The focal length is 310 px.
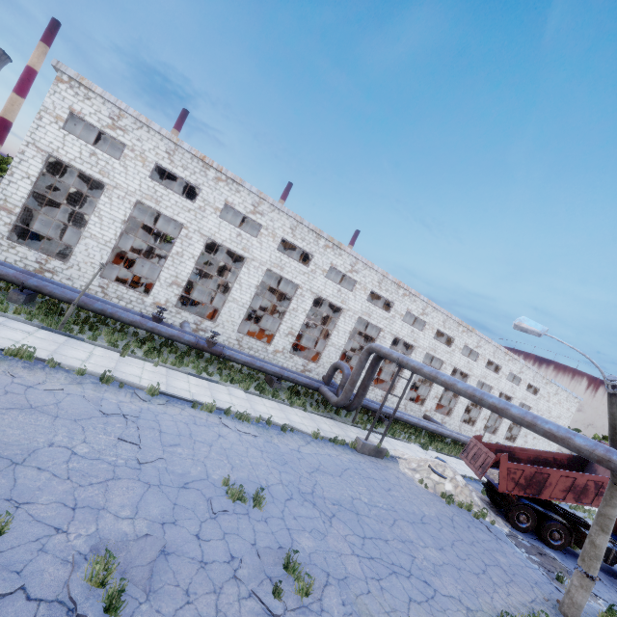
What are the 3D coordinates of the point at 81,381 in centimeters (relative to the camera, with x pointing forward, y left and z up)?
(997, 734, -235)

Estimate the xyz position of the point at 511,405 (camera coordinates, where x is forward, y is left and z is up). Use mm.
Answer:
(10773, -7087, -3384)

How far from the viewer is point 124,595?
471 centimetres

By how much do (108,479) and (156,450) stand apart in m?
1.64

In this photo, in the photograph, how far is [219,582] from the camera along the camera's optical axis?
5598 millimetres

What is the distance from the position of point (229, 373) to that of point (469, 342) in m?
26.1

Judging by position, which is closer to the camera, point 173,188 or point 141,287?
point 141,287

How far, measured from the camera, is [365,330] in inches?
1893

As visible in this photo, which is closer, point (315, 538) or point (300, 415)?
point (315, 538)

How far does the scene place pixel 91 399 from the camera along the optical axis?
30.1 feet

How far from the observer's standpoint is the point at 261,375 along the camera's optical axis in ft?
69.8

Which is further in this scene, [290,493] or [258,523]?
[290,493]

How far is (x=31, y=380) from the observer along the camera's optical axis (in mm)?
8766

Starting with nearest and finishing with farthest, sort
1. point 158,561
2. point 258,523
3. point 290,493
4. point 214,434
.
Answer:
point 158,561
point 258,523
point 290,493
point 214,434

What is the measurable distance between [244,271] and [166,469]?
50.9 feet

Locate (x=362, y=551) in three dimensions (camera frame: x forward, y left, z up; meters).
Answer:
(8.24, -1.43, -6.50)

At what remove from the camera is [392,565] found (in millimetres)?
8289

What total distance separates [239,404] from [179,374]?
3.15 metres

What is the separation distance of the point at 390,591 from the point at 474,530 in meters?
7.84

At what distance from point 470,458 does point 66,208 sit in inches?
1330

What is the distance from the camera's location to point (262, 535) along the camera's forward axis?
7176mm

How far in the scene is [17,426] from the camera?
22.8ft

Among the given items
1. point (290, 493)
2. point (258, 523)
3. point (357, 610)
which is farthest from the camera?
point (290, 493)
